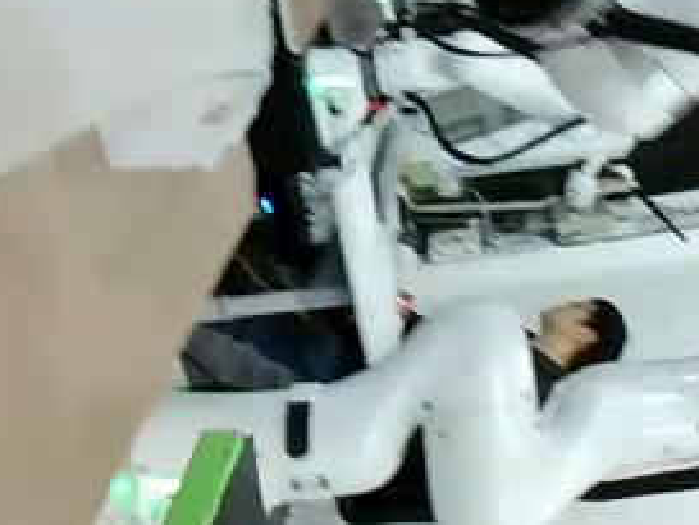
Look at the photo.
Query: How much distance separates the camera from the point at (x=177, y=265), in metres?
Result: 0.736 m
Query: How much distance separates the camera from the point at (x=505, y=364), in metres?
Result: 0.874 m
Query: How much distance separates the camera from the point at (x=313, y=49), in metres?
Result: 1.923 m
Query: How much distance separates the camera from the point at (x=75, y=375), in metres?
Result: 0.543 m
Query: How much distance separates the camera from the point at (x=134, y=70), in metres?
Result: 0.416 m
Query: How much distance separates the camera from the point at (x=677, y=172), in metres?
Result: 4.887 m
